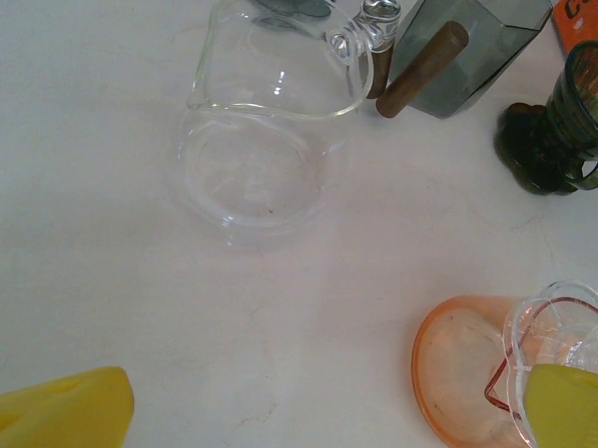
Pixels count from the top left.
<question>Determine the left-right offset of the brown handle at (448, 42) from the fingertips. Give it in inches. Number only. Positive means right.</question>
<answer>2.9</answer>
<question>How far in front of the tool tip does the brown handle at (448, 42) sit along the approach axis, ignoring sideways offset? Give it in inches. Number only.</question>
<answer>7.8</answer>
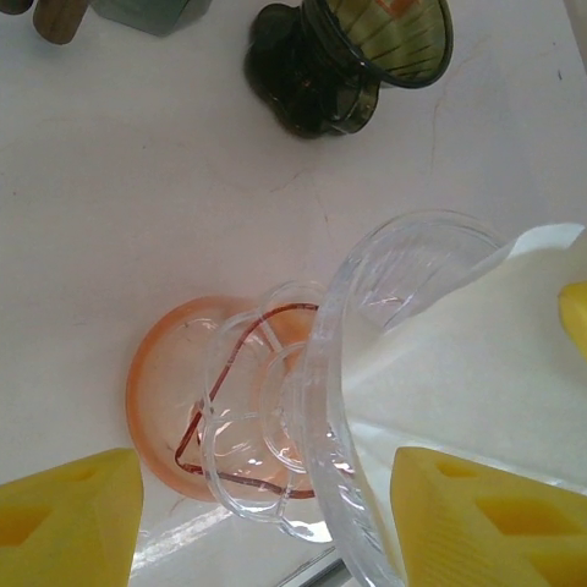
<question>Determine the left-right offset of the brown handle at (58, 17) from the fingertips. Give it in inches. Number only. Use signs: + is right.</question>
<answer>-3.8</answer>
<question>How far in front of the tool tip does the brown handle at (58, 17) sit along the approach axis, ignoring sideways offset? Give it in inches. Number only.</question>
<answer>7.2</answer>
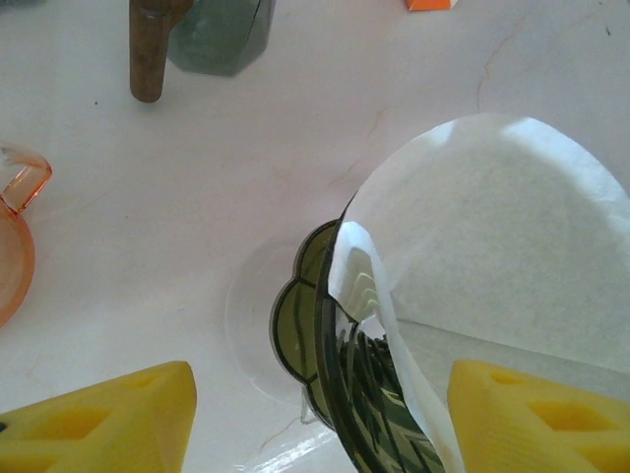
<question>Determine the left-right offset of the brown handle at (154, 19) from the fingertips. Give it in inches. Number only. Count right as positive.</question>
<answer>-3.3</answer>
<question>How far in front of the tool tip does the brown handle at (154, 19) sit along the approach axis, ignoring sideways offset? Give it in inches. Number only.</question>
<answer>5.8</answer>
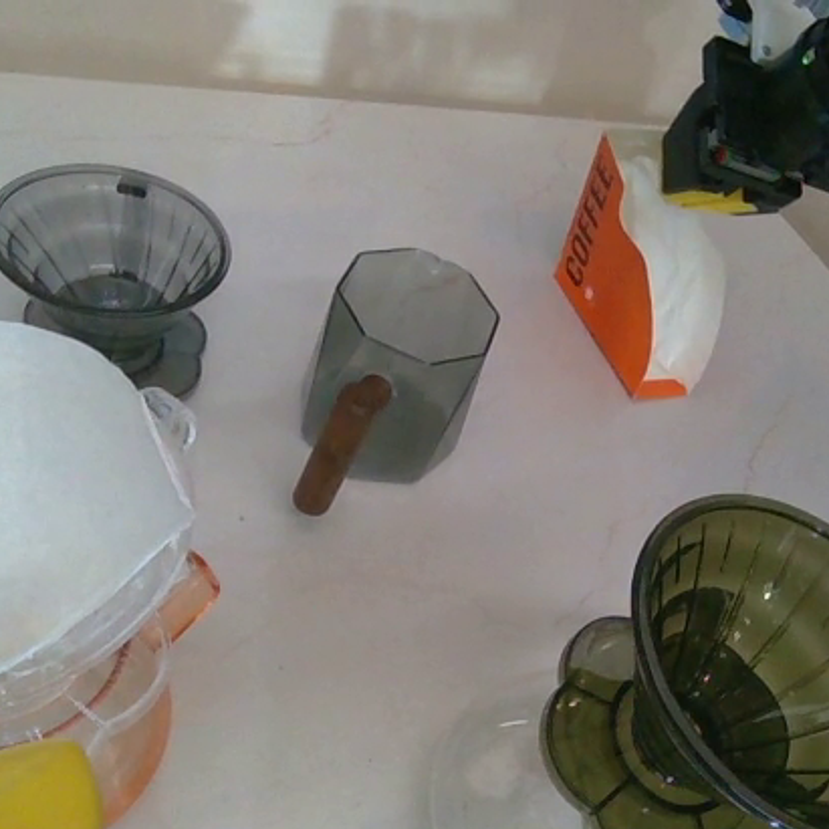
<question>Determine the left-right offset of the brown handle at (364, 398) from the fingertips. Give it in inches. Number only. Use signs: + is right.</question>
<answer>-2.1</answer>
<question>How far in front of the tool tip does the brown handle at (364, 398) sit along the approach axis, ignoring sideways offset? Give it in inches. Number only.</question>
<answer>10.2</answer>
